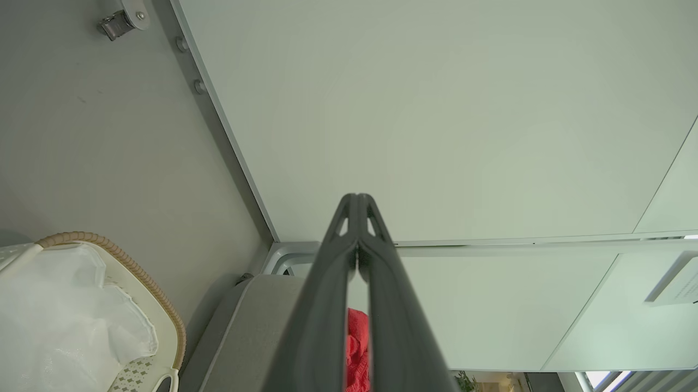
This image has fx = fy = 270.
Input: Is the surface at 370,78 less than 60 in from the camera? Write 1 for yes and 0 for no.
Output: 1
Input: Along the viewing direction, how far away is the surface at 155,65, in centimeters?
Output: 62.4 cm.
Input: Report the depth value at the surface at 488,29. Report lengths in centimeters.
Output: 51.5 cm.
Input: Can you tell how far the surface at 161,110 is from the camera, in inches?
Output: 25.1 in.
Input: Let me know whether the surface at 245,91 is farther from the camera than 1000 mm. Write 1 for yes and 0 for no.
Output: 0
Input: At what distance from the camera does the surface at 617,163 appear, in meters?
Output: 0.622 m.
